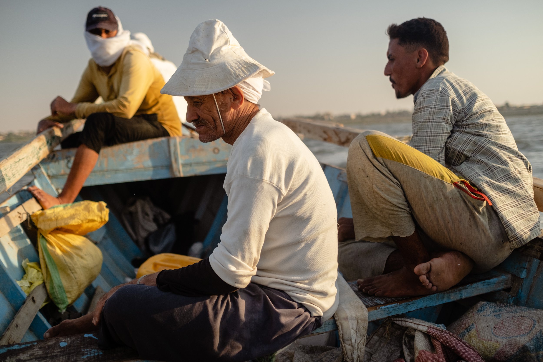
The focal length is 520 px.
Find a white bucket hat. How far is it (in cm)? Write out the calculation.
Position in the image: (212, 63)
Opposite edges: (160, 90), (244, 50)
Span in the image = sqrt((244 - 160)**2 + (90 - 50)**2) = 93 px
Real span ~ 27.8 cm
Depth = focal length * real span / span in the image = 520 * 27.8 / 93 = 155.4 cm
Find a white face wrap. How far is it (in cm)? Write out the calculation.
Position in the image: (110, 45)
Opposite edges: (89, 50), (138, 41)
Span in the image = sqrt((138 - 89)**2 + (50 - 41)**2) = 50 px
Real span ~ 31.2 cm
Depth = focal length * real span / span in the image = 520 * 31.2 / 50 = 324.5 cm
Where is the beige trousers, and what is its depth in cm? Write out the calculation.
Position in the image: (411, 205)
Opposite edges: (348, 183), (509, 248)
Span in the image = sqrt((509 - 348)**2 + (248 - 183)**2) = 174 px
Real span ~ 61.8 cm
Depth = focal length * real span / span in the image = 520 * 61.8 / 174 = 184.7 cm
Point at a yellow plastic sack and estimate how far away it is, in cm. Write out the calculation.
Position in the image: (69, 248)
Opposite edges: (62, 310), (75, 203)
Span in the image = sqrt((75 - 62)**2 + (310 - 203)**2) = 108 px
Real span ~ 51.0 cm
Depth = focal length * real span / span in the image = 520 * 51.0 / 108 = 245.6 cm
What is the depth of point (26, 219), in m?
2.47
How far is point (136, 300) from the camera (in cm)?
154.3
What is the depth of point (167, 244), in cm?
355.1
